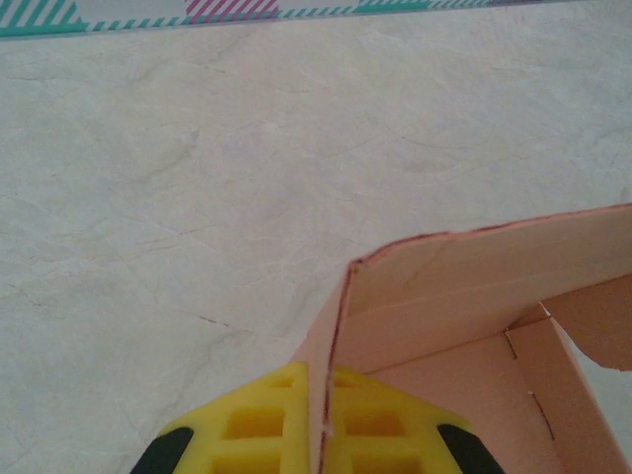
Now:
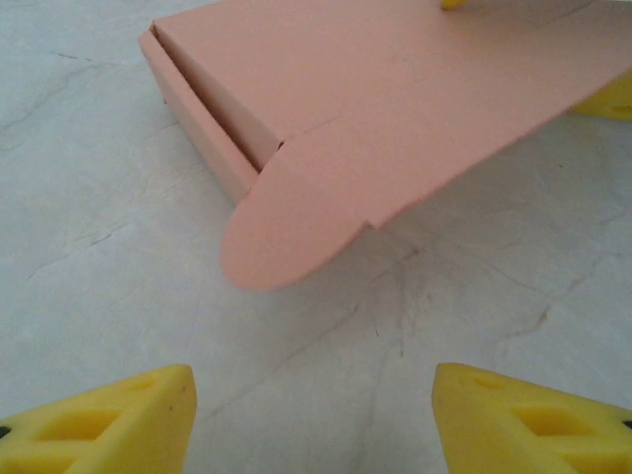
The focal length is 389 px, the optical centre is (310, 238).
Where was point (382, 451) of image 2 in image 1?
out of view
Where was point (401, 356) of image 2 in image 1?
out of view
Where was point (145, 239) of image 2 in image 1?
out of view
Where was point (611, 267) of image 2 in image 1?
out of view
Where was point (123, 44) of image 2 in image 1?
[256, 305]
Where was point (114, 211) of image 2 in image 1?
out of view
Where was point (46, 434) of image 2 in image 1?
on the gripper
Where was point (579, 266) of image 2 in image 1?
out of view
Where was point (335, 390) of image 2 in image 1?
out of view
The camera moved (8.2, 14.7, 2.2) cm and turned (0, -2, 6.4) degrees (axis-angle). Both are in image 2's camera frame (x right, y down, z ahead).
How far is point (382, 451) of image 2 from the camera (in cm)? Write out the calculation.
In image 1: out of view, so can't triangulate
Depth ≈ 12.3 cm
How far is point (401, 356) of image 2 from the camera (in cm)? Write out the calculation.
In image 1: out of view, so can't triangulate
Depth ≈ 13.8 cm
